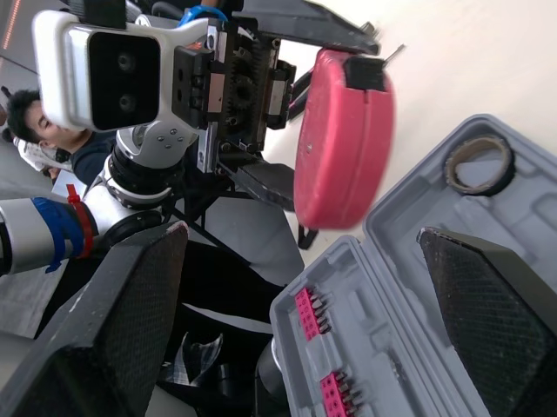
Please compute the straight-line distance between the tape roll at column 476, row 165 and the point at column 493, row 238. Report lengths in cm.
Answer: It's about 5.7 centimetres.
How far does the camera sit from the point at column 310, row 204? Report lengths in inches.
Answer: Somewhere near 3.5 inches.
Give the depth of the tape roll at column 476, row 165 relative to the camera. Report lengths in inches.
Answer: Around 9.0 inches.
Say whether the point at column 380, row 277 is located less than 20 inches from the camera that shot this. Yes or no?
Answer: Yes.
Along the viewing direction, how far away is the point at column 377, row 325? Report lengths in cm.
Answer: Its depth is about 25.0 centimetres.
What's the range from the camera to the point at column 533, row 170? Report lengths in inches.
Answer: I'd estimate 7.8 inches.
